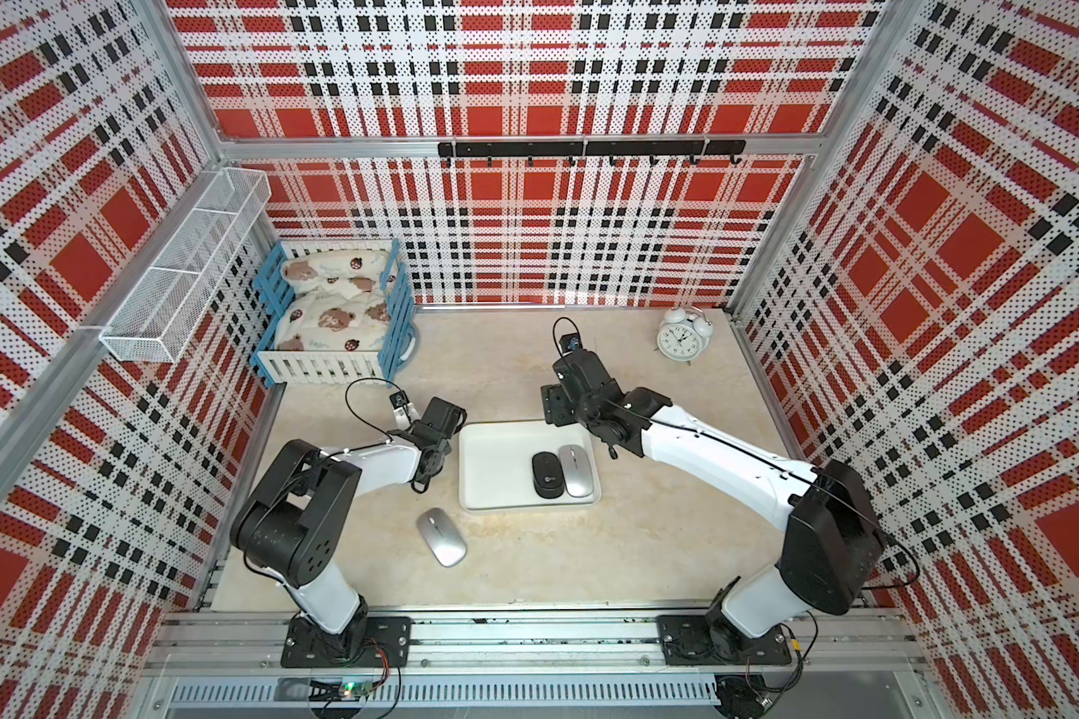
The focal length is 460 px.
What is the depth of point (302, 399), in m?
1.071
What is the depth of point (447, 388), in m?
1.083
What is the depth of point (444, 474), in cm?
93.9
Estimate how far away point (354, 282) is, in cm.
114.2
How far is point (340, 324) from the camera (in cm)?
107.7
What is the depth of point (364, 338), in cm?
105.6
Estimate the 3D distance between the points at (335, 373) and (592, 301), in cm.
69.2
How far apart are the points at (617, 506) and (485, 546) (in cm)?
26.6
